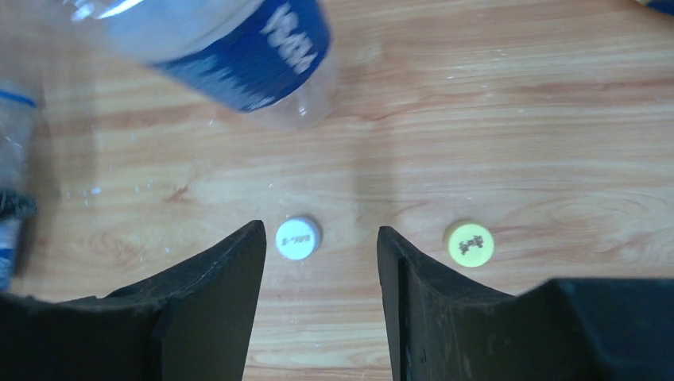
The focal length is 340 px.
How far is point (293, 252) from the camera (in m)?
0.239
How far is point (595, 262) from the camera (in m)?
0.220
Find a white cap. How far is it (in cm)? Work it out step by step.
Pixel: (298, 234)
Edges: (276, 238), (320, 238)
Apparent span = 320 - 276 = 44 px
Actual span: about 3.1 cm
Depth = focal length * actual span / apparent span = 340 * 3.1 / 44 = 24.0 cm
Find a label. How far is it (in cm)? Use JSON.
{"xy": [253, 67], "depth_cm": 13.8}
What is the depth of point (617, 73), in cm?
21.5
